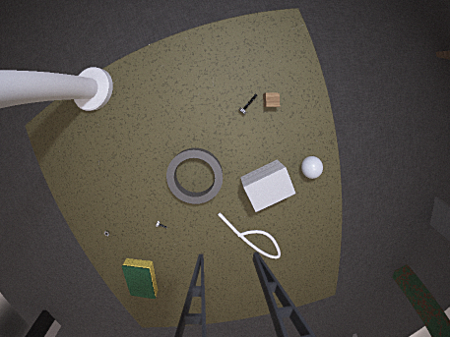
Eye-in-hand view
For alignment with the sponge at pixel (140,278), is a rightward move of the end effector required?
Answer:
no
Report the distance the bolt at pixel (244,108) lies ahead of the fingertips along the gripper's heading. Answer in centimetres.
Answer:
The bolt at pixel (244,108) is 26.7cm ahead.
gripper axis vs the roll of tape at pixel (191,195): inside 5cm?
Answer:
no
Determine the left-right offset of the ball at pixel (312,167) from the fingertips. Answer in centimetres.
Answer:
Roughly 18.6cm to the right.
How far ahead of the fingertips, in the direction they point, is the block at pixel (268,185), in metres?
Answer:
Approximately 0.219m.
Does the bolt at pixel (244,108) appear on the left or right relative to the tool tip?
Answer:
Going by the photo, right.
